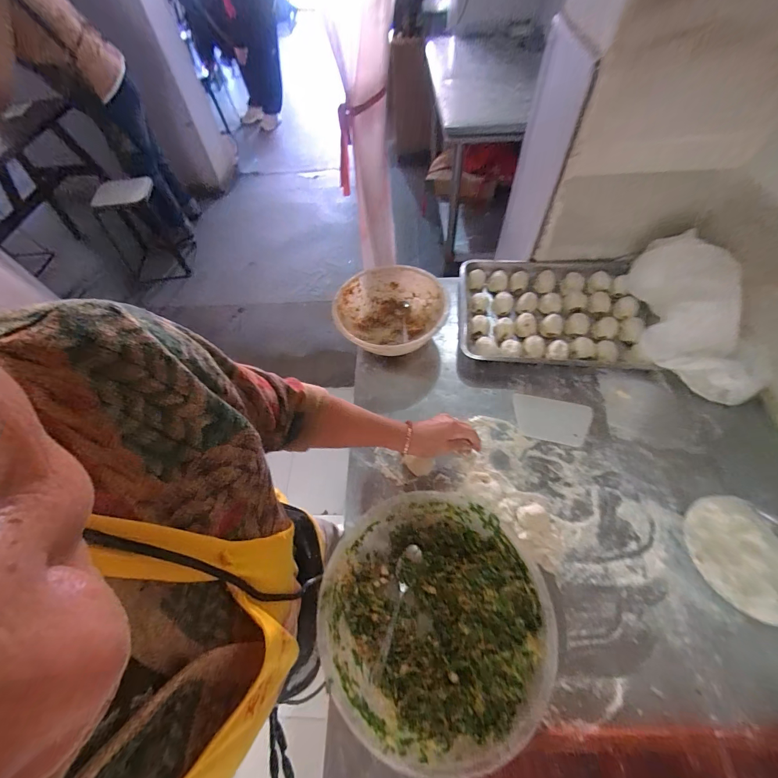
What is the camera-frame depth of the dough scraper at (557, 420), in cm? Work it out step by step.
Opposite edges: (512, 404), (592, 420)
Actual size across the line of sight ≈ 16.5 cm
Size in pixels = √((592 − 512)² + (420 − 404)²) = 82 px
Focal length ≈ 340 px
Depth = focal length × actual size ÷ size in pixels = 340 × 16.5 ÷ 82 = 68.4 cm
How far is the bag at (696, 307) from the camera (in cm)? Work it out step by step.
Opposite edges: (688, 230), (732, 406)
Actual size across the line of sight ≈ 37.1 cm
Size in pixels = √((732 − 688)² + (406 − 230)²) = 181 px
Depth = focal length × actual size ÷ size in pixels = 340 × 37.1 ÷ 181 = 69.7 cm
